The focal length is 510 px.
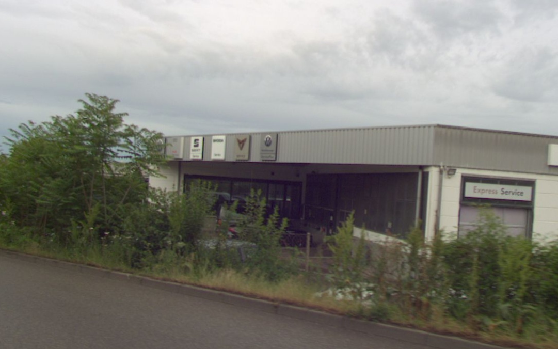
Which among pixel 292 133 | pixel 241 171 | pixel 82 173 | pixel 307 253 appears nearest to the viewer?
pixel 307 253

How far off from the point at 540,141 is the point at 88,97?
1548 cm

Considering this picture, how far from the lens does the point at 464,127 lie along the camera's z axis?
1791 cm

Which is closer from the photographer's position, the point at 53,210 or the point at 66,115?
the point at 66,115

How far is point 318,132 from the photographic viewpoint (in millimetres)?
21907

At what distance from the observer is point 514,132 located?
60.4 feet

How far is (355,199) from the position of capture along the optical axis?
83.8 ft

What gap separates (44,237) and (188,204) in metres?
4.95

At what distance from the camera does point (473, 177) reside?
59.5 ft

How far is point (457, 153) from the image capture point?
17.9m

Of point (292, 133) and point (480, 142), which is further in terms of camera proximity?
point (292, 133)

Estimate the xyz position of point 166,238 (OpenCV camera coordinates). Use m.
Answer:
(-2.07, 1.15, 9.54)

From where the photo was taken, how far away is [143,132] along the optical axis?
11.5 meters

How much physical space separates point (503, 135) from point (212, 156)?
1465 cm

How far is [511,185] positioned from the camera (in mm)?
18391

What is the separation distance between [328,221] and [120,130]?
61.8 ft

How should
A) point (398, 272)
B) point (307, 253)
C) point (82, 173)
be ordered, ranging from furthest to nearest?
point (398, 272) → point (82, 173) → point (307, 253)

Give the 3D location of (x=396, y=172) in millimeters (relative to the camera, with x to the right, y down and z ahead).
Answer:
(4724, -71, 20639)

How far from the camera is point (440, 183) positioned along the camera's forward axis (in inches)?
701

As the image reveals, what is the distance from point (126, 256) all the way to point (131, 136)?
2623mm

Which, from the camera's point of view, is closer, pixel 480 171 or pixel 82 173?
pixel 82 173

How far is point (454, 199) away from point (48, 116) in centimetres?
1311

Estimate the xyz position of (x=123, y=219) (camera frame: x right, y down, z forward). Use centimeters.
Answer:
(-314, 89, 1048)
